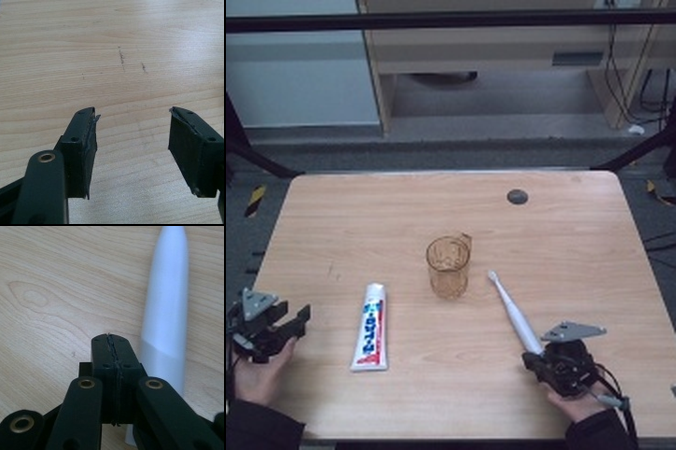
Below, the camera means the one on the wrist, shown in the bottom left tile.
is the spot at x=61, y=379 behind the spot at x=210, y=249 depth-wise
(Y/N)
N

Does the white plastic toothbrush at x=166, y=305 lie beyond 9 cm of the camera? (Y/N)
Y

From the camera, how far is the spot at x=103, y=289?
~15.5 cm

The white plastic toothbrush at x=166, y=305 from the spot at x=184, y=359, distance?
~3.5 cm

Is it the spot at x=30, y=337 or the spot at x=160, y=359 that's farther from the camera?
the spot at x=30, y=337

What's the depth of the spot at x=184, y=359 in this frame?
~12.5 cm

